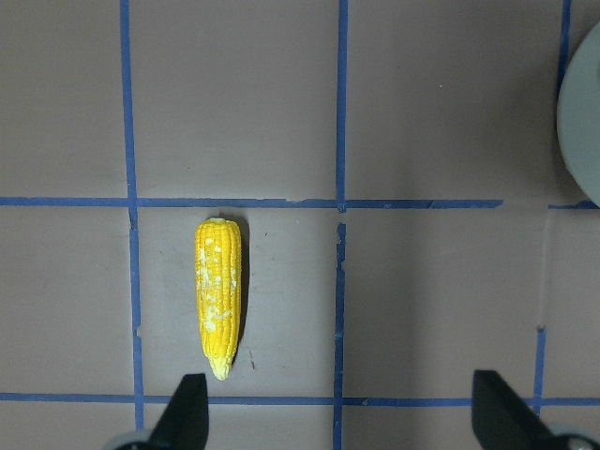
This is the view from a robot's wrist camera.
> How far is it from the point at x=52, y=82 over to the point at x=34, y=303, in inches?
10.0 in.
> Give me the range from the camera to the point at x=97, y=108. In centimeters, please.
47.9 cm.
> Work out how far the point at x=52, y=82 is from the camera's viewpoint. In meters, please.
0.476 m.
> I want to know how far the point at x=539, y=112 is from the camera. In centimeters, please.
47.8 cm.
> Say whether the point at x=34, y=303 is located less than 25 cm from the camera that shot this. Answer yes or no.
No.
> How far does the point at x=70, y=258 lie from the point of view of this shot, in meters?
0.499 m.
